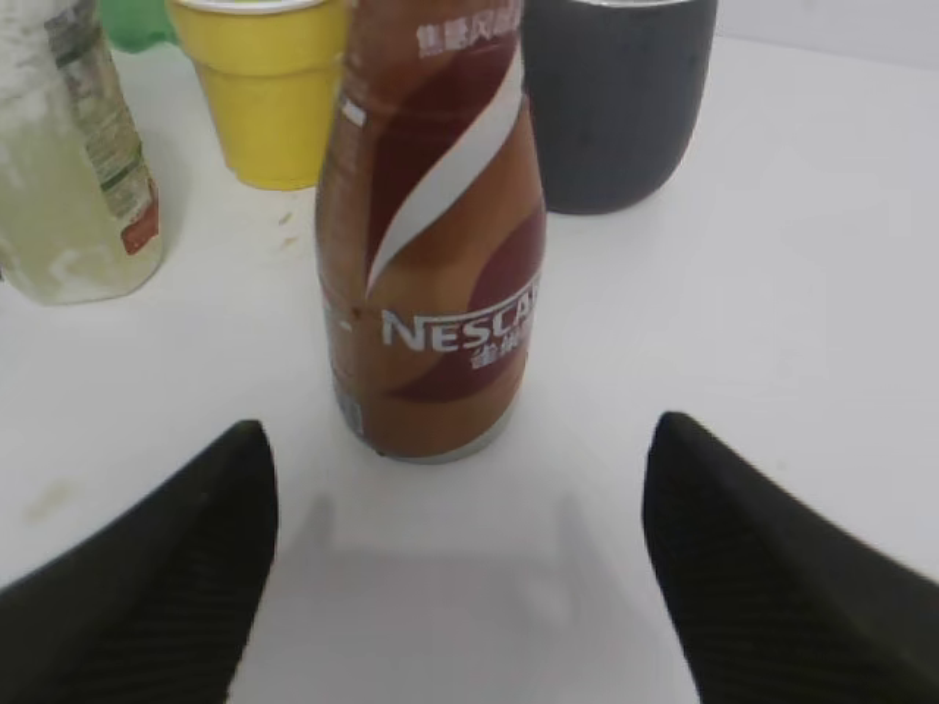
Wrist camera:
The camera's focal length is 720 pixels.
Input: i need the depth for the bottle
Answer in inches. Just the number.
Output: 5.8
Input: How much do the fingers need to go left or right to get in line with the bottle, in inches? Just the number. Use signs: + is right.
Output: -0.2
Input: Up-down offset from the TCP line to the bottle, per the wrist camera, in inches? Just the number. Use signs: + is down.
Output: -0.9
